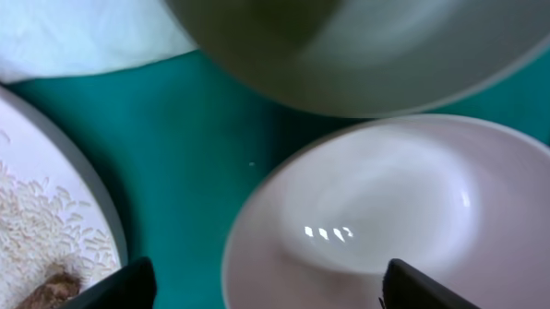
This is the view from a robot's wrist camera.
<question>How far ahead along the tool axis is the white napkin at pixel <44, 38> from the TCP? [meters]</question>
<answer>0.057 meters</answer>
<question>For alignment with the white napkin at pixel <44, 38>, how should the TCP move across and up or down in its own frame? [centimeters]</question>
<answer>left by 9.0 centimeters / up by 6.8 centimeters</answer>
